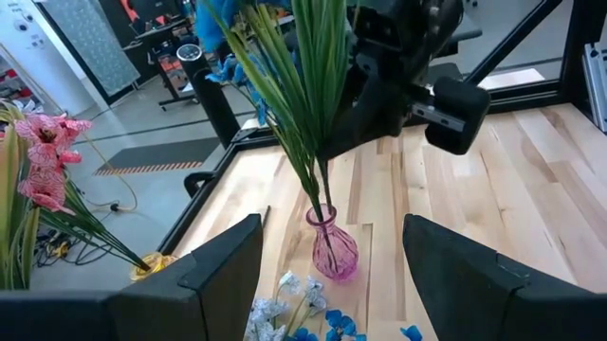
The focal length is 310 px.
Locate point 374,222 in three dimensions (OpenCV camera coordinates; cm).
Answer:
(10.5, 7.6, 47.7)

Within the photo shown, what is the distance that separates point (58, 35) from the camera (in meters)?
4.347

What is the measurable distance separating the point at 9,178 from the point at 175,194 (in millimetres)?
2414

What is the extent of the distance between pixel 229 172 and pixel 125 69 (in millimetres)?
5350

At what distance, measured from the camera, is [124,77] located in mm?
5000

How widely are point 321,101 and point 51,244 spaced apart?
2960mm

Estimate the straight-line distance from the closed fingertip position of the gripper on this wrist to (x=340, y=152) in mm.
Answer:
146

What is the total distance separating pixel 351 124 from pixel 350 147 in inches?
0.78

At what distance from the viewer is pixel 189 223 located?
605 mm

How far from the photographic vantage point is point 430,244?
0.086 metres

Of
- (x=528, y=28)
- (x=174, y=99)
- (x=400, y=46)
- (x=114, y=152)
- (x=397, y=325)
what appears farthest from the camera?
(x=174, y=99)

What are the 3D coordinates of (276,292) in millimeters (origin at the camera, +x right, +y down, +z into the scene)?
(-41, 163, 419)

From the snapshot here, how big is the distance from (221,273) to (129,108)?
5585 mm

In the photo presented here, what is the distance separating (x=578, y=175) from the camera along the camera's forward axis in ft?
1.428

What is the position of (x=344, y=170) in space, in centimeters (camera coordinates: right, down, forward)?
(7.6, -0.7, 60.9)

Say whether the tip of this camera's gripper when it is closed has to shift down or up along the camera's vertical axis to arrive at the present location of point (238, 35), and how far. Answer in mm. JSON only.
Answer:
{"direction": "up", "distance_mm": 103}

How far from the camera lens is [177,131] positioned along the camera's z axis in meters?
3.466

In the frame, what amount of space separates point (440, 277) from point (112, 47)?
5.971 m

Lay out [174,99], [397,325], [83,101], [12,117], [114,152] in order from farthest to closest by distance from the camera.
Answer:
1. [83,101]
2. [174,99]
3. [114,152]
4. [397,325]
5. [12,117]

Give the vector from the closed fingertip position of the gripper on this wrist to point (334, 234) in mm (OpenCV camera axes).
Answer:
(24, 56, 267)

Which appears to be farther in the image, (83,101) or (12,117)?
(83,101)

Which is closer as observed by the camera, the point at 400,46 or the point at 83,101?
the point at 400,46

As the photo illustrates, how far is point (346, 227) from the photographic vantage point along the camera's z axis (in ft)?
1.588

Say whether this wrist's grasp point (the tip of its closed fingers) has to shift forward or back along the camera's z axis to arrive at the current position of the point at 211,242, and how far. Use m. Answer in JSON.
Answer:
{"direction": "back", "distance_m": 0.029}

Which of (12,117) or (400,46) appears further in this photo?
(400,46)

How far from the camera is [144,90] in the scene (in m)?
5.230

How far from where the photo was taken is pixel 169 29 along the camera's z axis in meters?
3.552
